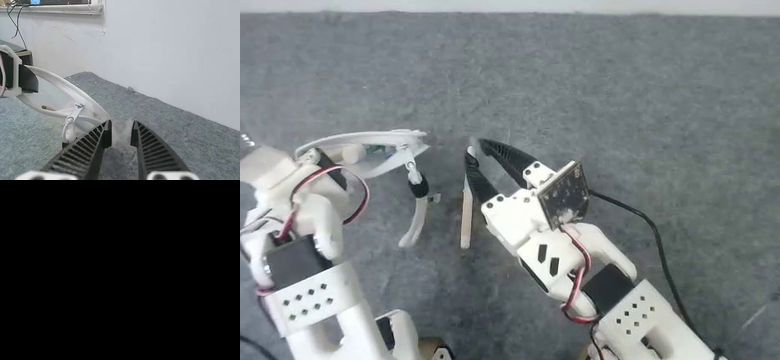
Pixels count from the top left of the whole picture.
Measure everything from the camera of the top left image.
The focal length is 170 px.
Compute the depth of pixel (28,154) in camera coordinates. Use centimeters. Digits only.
32.6
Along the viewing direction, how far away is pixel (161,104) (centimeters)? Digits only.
50.5
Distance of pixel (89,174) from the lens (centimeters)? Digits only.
8.1
